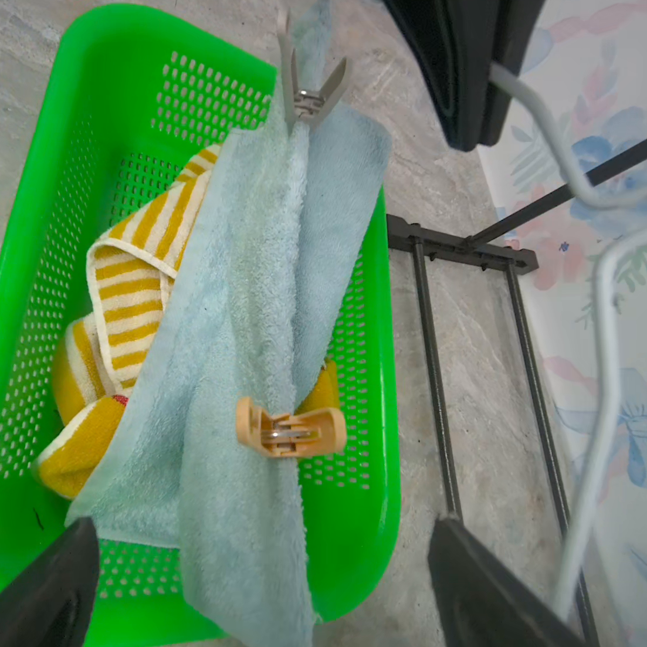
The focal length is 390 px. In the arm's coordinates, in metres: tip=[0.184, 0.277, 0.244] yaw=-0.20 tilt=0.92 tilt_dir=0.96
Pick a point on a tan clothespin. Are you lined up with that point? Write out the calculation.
Tan clothespin: at (312, 434)
Spot straight below the gripper: (135, 497)
Gap right in the image ≈ 0.027 m
Gap up in the image ≈ 0.026 m
Image right, in the arm's axes = (cos(yaw), sin(yaw)) = (cos(-0.20), sin(-0.20)) = (0.980, -0.199)
Image up, in the arm's axes = (-sin(yaw), cos(yaw)) = (0.199, 0.980)
Move = gap right × image right + gap up × image up = 0.027 × (0.980, -0.199) + 0.026 × (0.199, 0.980) = (0.032, 0.020) m
New position = tip + move = (0.184, 0.277) + (0.032, 0.020) = (0.216, 0.297) m
Distance to move = √(0.032² + 0.020²) = 0.038 m
Lined up (within 0.02 m)? 0.038 ≥ 0.02, so no
